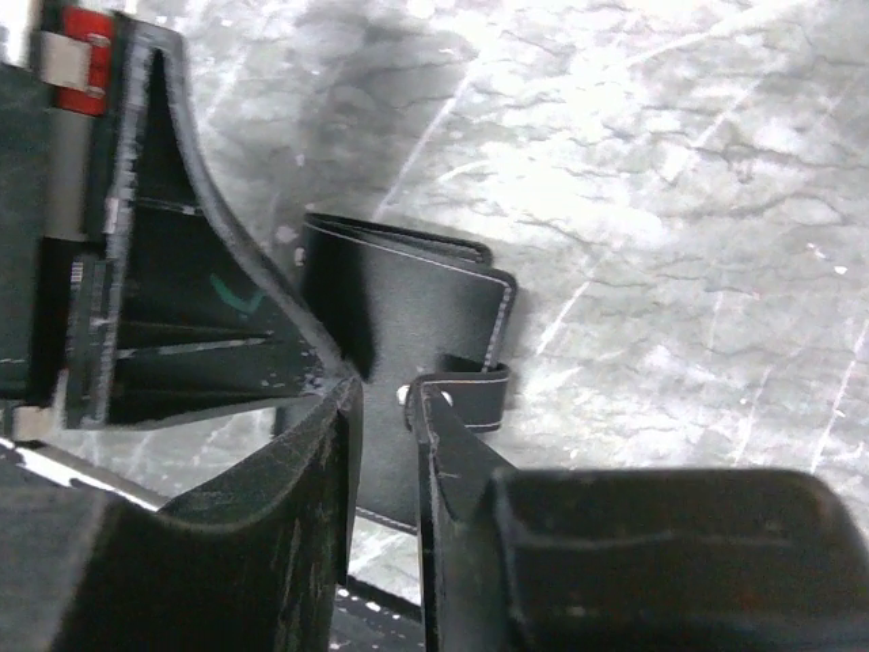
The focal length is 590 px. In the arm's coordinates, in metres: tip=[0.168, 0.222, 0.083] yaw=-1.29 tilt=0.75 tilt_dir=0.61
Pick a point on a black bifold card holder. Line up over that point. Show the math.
Black bifold card holder: at (405, 291)
Going straight down, the gripper lands at: (442, 349)
Offset right in the image ~ -0.013 m
Offset up in the image ~ 0.020 m
Image right, in the arm's axes = (cos(yaw), sin(yaw)) = (cos(-1.29), sin(-1.29)) = (0.277, -0.961)
Image up, in the arm's axes = (-sin(yaw), cos(yaw)) = (0.961, 0.277)
Move = offset right * image right + offset up * image up = -0.013 * (0.277, -0.961) + 0.020 * (0.961, 0.277) = (0.016, 0.018) m
Target = tip + move = (0.168, 0.222) + (0.016, 0.018) = (0.184, 0.240) m
Distance to move = sqrt(0.016**2 + 0.018**2) = 0.024 m
Already lined up (within 0.02 m)? 0.024 >= 0.02, so no
